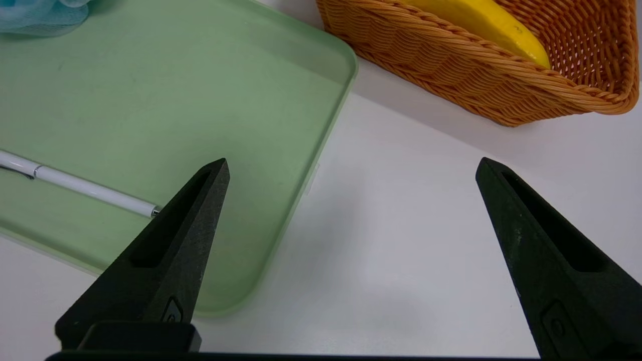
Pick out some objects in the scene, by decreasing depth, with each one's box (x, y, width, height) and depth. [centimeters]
yellow banana: [403, 0, 147, 69]; 31.0 cm
brown wicker basket: [317, 0, 322, 126]; 30.3 cm
green tray: [0, 0, 357, 316]; 26.2 cm
white pen: [0, 150, 161, 67]; 21.8 cm

